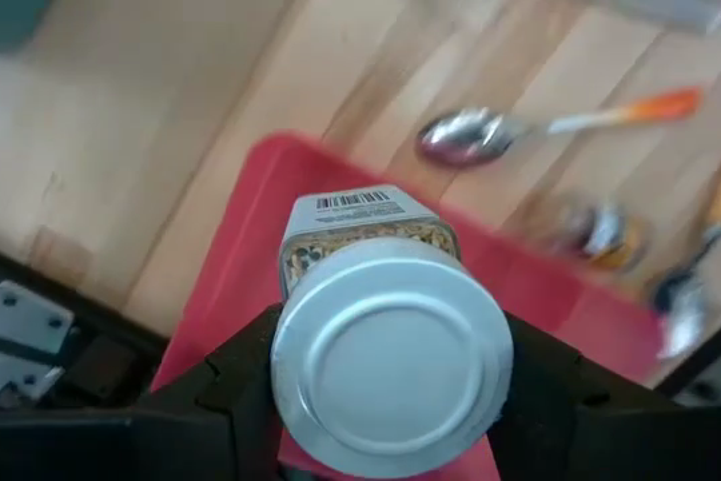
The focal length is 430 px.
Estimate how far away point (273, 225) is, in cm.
28.6
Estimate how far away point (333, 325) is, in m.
0.074
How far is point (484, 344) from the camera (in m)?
0.077
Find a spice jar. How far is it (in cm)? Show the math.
Pixel: (337, 218)
Edges: (281, 250), (434, 215)
Apparent size = √((434 - 281)² + (250 - 215)²) = 157 px
Physical size ≈ 3.8 cm
Distance = focal length × physical size / apparent size = 430 × 3.8 / 157 = 10.4 cm
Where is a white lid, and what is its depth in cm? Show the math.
Pixel: (393, 353)
Edges: (300, 444), (473, 279)
Apparent size = √((473 - 300)² + (444 - 279)²) = 239 px
Physical size ≈ 4.3 cm
Distance = focal length × physical size / apparent size = 430 × 4.3 / 239 = 7.7 cm
